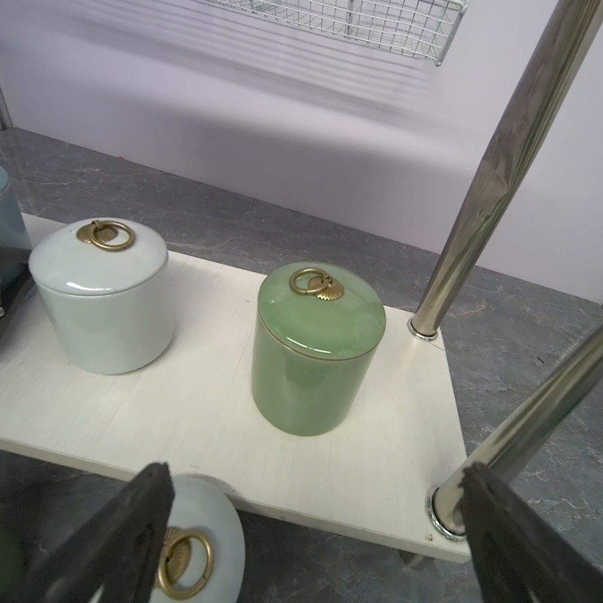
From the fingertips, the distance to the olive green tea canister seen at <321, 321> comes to 102 mm.
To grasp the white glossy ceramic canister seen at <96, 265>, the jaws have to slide left.
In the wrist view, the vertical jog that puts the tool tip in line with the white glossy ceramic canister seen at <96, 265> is 13 mm up.
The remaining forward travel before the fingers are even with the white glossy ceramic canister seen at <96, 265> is 120 mm.
